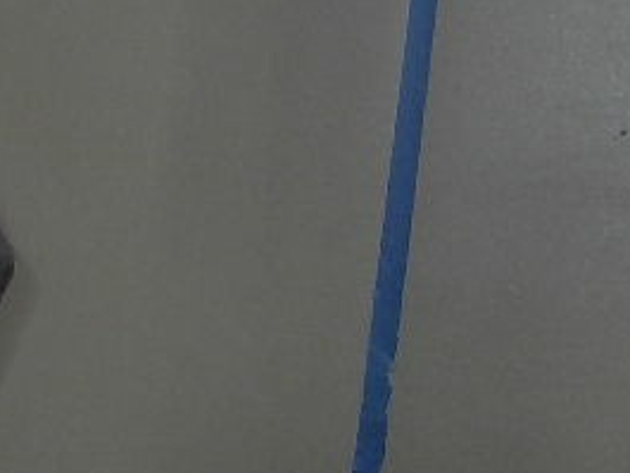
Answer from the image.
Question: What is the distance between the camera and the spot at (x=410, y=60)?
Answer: 40.1 centimetres from the camera.

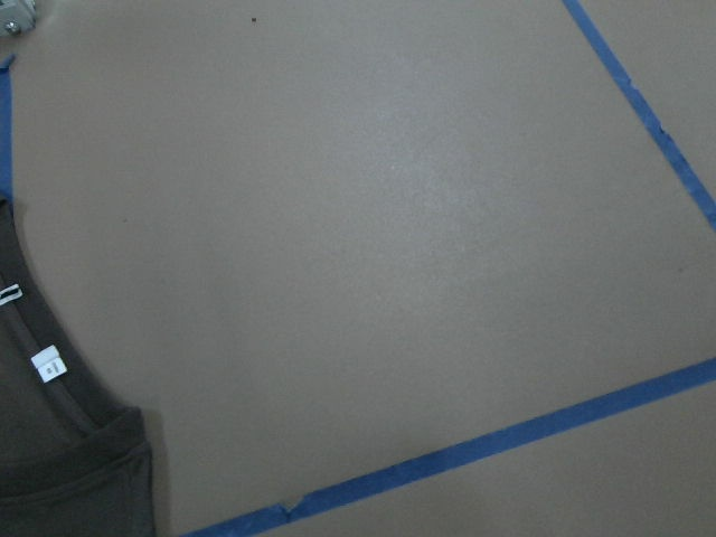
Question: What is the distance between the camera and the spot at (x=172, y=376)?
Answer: 27.8 centimetres from the camera.

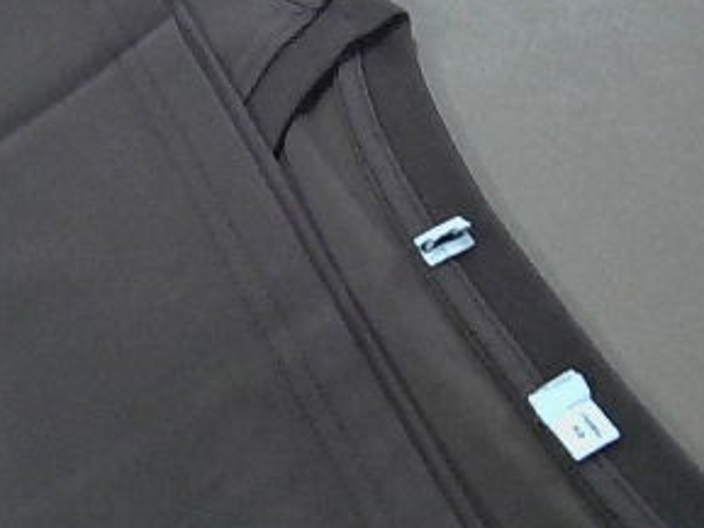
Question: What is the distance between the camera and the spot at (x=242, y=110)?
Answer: 31.2 centimetres from the camera.

